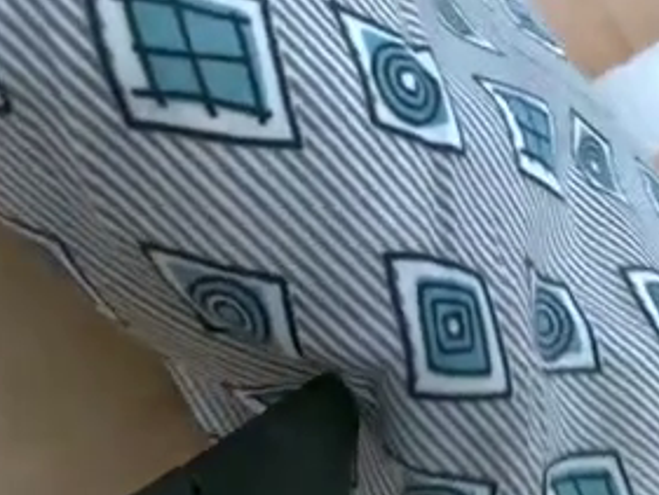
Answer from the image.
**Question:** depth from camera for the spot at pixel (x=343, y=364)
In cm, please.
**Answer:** Its depth is about 9.9 centimeters.

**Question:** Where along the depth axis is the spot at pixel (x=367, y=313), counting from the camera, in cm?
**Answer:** Looks like 9.7 centimeters.

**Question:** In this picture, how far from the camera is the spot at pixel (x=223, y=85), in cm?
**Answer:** Estimated at 9.3 centimeters.

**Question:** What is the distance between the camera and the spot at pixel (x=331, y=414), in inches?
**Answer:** Maybe 3.6 inches.

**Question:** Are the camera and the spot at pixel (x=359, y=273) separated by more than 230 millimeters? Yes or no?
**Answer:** No.

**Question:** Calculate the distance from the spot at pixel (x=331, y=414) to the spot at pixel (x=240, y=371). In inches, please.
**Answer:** It comes to 0.9 inches.

